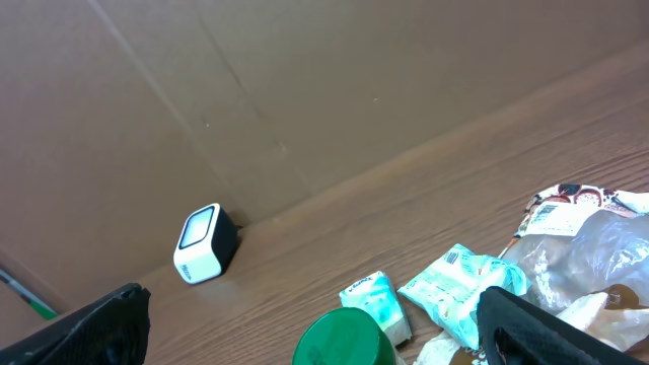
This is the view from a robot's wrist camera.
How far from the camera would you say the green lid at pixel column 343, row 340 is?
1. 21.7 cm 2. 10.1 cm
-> 1. 21.7 cm
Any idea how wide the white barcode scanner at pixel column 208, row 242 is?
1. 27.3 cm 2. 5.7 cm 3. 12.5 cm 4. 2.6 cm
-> 3. 12.5 cm
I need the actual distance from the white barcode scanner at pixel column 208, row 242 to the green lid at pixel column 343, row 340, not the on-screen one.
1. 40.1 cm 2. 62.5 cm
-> 1. 40.1 cm
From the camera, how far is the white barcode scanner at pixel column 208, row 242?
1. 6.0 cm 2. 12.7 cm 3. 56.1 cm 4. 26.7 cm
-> 3. 56.1 cm
